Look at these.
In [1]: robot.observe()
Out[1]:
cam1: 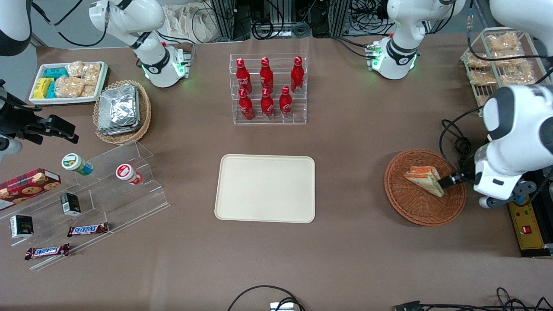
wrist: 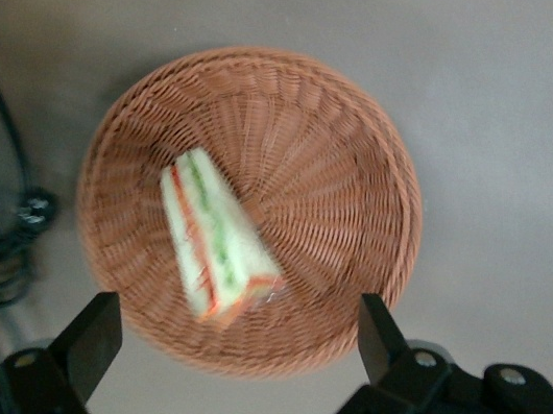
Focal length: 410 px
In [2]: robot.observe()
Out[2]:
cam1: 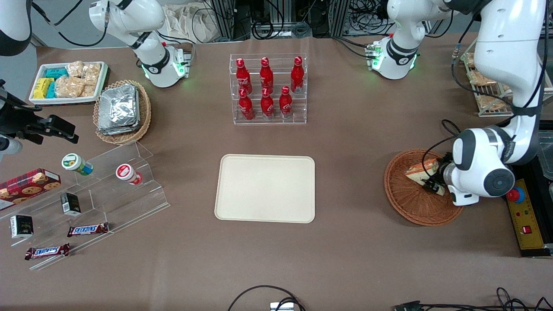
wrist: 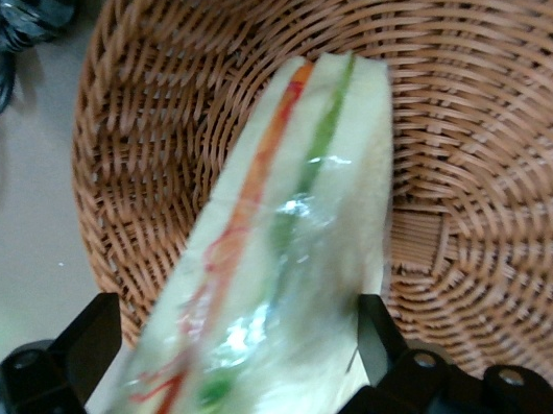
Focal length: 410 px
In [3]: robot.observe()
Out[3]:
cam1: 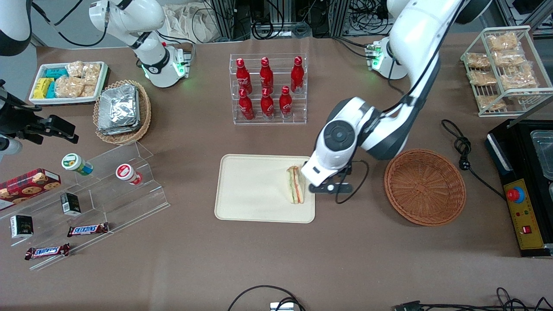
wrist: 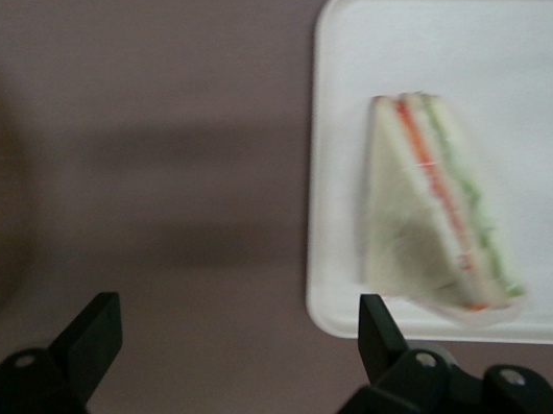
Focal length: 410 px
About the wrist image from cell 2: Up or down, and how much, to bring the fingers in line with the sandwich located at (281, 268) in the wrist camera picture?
2.8 centimeters up in the tool frame.
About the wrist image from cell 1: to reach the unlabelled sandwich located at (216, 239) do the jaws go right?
no
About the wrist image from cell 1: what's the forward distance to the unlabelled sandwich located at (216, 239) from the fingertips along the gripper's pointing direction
Roughly 13.6 centimeters.
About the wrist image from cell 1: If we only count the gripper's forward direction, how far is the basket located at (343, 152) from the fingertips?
Around 20.8 centimeters forward.
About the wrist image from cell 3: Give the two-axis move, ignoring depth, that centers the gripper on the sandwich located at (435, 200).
It needs 13.3 centimeters to the right and 0.6 centimeters up.
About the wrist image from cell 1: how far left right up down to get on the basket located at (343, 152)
About 7.7 centimeters to the right and 3.3 centimeters up.
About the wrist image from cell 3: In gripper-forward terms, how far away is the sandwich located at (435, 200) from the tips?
Around 13.7 centimeters to go.
